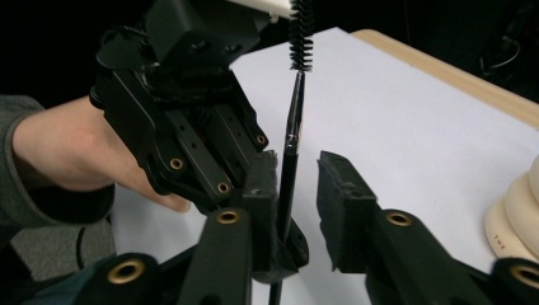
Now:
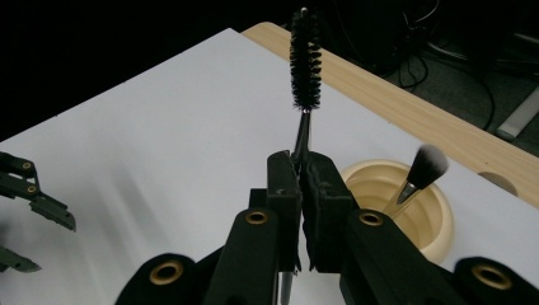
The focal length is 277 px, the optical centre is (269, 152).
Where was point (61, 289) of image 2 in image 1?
[172, 232]
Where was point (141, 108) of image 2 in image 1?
[251, 81]
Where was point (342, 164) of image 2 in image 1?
[489, 162]
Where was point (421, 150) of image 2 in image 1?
out of view
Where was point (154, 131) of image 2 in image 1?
[267, 102]
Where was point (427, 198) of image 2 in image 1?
out of view
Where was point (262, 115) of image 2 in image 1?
[384, 103]
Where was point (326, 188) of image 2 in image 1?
on the gripper
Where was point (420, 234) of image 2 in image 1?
out of view
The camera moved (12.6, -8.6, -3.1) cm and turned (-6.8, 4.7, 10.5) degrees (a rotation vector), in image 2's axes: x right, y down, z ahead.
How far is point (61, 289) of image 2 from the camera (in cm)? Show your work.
In image 1: (172, 232)
Lens distortion: small
Without the rotation = (172, 232) rotated by (6.8, -4.7, -10.5) degrees = (163, 218)
Shift in x = 163 - 61 = 102 px
Pixels from centre = 163 - 269 = -106 px
Depth = (focal length * move right - pixels from centre * move ahead) / shift = (277 * 12.6 - (-106) * (-3.1)) / 102 = (3490.2 - 328.6) / 102 = 3161.6 / 102 = 31.0 cm
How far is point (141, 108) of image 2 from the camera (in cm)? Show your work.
In image 1: (251, 81)
Lens distortion: small
Without the rotation = (251, 81) rotated by (6.8, -4.7, -10.5) degrees = (211, 51)
Shift in x = 211 - 141 = 70 px
Pixels from centre = 211 - 269 = -58 px
Depth = (focal length * move right - pixels from centre * move ahead) / shift = (277 * 12.6 - (-58) * (-3.1)) / 70 = (3490.2 - 179.8) / 70 = 3310.4 / 70 = 47.3 cm
